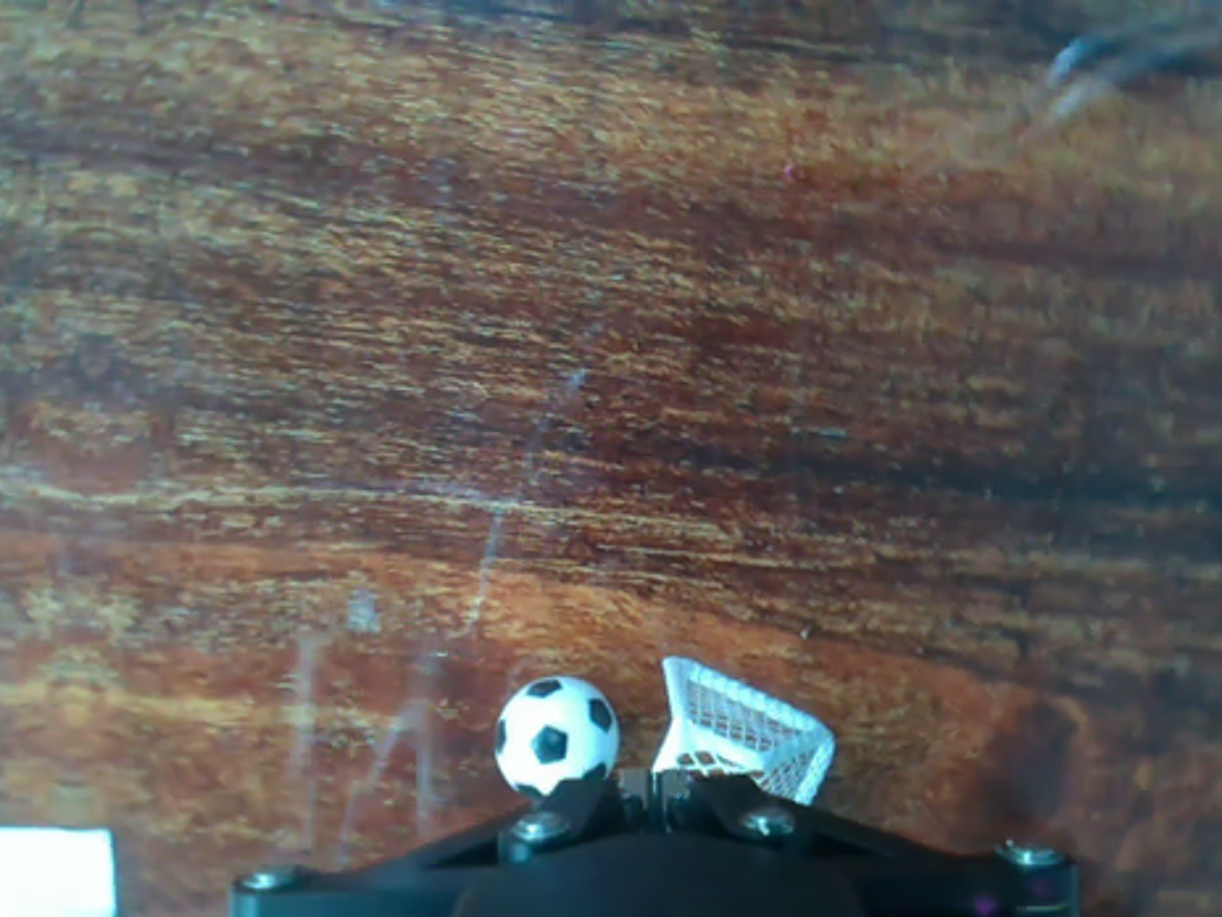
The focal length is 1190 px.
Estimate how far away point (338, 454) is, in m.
0.354
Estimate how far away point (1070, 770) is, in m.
0.380
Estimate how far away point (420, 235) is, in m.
0.349
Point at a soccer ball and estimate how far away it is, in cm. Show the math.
Location: (554, 736)
Edges: (496, 752), (614, 714)
Span in pixels = sqrt((614 - 496)^2 + (752 - 714)^2) = 124 px
Physical span ≈ 3.5 cm
Distance = focal length * physical span / span in pixels = 1190 * 3.5 / 124 = 33.6 cm
